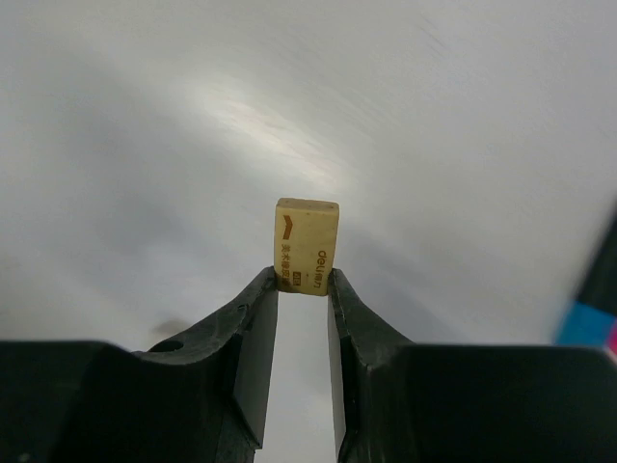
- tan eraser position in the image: (307,246)
